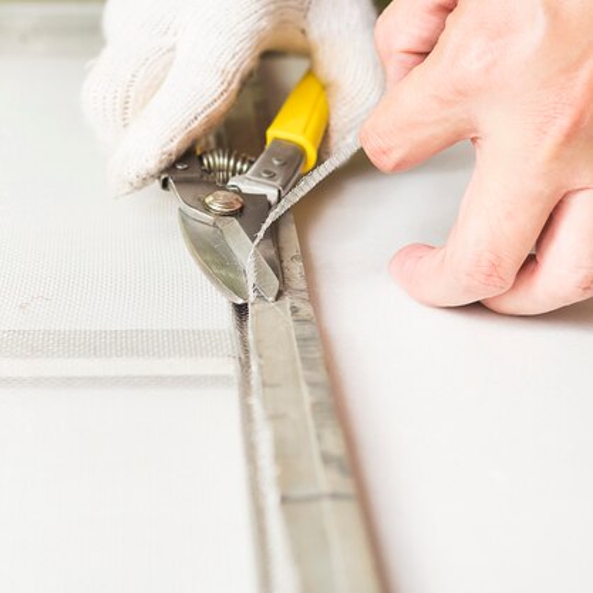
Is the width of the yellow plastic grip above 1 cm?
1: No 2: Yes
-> 2
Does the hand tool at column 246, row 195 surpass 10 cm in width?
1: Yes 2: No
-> 2
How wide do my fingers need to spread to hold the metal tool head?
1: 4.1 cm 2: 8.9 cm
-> 1
